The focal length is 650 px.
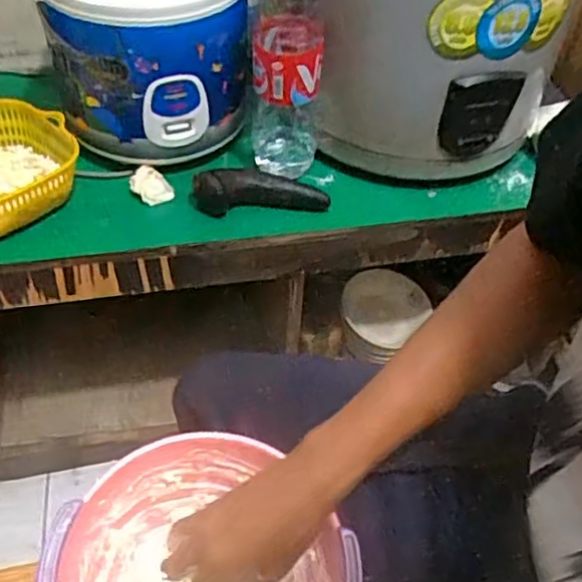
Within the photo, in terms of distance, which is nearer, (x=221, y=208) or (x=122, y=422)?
(x=221, y=208)

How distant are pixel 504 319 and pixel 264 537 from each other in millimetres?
228

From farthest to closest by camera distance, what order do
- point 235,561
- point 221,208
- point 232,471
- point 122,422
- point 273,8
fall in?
point 122,422
point 221,208
point 273,8
point 232,471
point 235,561

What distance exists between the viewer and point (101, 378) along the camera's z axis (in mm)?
1121

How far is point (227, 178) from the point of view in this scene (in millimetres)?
817

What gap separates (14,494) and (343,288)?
650 millimetres

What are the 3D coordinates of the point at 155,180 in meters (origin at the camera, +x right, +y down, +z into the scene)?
(-0.173, -0.140, 0.833)

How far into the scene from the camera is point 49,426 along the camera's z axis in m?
1.078

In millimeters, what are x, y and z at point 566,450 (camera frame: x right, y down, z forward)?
(161, 93, 382)

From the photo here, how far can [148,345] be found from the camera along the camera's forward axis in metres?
1.115

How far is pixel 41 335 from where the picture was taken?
1.046 metres

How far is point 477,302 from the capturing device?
464 mm

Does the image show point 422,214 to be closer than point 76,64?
No

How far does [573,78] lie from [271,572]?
949 mm

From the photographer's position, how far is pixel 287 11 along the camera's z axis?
75.7cm

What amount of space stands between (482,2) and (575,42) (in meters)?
0.436

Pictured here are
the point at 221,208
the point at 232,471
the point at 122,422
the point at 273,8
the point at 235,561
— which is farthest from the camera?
the point at 122,422

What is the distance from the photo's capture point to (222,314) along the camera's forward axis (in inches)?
43.68

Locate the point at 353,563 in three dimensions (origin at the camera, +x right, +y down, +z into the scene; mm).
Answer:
(45, 198, 469)

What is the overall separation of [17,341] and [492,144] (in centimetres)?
76.7

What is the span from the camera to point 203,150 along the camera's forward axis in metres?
0.872

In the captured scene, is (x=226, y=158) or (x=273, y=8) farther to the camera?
(x=226, y=158)

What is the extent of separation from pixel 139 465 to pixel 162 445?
0.024 m
